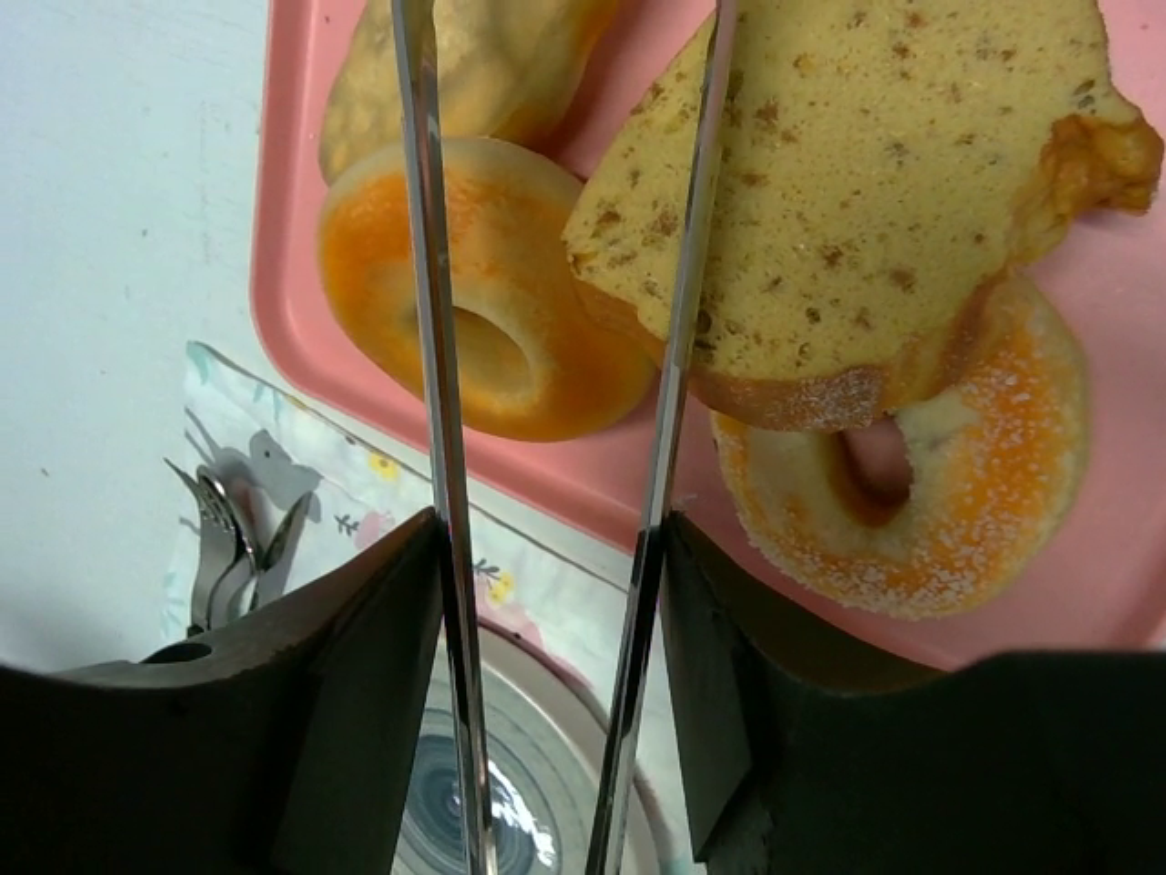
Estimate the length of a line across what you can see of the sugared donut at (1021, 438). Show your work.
Actual size ≈ 7.8 cm
Edges: (760, 549), (1089, 399)
Size in the image = √((1089 - 760)² + (549 - 399)²) = 362 px
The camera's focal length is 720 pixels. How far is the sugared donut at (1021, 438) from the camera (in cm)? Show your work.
Depth = focal length · actual size / size in the image = 720 · 7.8 / 362 = 15.5 cm
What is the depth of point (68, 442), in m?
0.39
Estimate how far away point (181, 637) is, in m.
0.37
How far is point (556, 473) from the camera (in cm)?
23.9
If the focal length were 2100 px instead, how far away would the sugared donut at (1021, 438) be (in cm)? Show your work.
Depth = focal length · actual size / size in the image = 2100 · 7.8 / 362 = 45.2 cm
